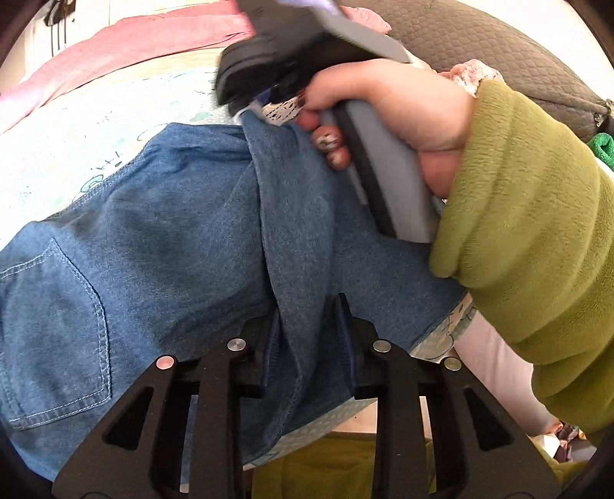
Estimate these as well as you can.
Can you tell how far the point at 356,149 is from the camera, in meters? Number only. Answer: 0.116
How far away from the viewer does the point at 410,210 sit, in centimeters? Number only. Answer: 10.7
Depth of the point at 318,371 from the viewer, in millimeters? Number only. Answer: 105
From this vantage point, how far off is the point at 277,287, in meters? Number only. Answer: 0.112
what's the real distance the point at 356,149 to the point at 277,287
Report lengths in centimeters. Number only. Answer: 8.1
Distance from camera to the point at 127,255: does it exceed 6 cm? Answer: Yes.
